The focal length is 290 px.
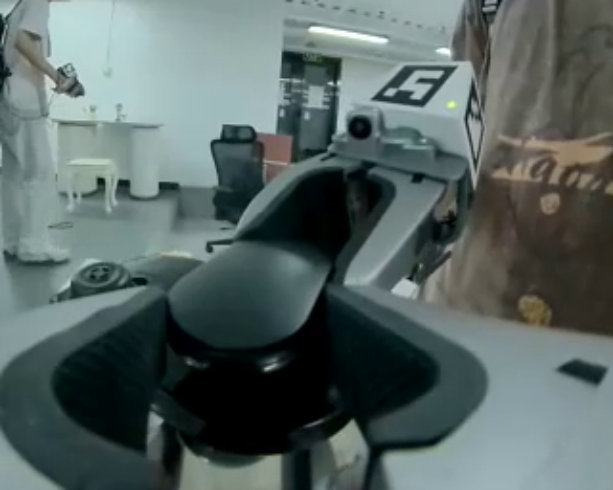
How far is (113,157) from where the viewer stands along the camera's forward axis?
7.824ft

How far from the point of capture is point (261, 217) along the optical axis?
176 mm

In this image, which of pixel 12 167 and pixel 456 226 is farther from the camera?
pixel 12 167

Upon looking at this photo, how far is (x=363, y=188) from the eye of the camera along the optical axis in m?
0.19

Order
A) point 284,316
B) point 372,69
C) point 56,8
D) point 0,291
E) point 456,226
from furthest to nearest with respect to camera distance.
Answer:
point 372,69 > point 56,8 > point 0,291 > point 456,226 > point 284,316

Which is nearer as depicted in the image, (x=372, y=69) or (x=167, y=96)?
(x=167, y=96)

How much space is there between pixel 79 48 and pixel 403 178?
358.8 cm

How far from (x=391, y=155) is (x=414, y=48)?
538.3 cm

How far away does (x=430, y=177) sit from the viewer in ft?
0.55

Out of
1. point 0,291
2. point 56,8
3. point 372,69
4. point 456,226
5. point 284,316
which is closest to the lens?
point 284,316

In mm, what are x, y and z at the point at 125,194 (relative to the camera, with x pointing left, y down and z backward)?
(1793, -421, -2502)

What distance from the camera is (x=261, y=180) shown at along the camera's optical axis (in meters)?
2.51

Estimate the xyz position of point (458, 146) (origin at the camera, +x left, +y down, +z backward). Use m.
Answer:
(-0.098, -0.056, -0.170)

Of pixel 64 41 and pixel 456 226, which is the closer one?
pixel 456 226

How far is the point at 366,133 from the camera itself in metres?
0.20

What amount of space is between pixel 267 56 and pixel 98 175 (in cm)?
216.8

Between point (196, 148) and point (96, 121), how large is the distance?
109.8cm

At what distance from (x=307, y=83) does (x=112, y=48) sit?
3.05 meters

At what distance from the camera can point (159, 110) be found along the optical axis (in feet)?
8.31

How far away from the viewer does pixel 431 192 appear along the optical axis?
0.16 m

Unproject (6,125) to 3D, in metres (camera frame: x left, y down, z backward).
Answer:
(1.532, -0.498, -0.900)

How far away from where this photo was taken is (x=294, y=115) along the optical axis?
435.2 centimetres

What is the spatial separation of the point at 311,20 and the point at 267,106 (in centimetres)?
160.8
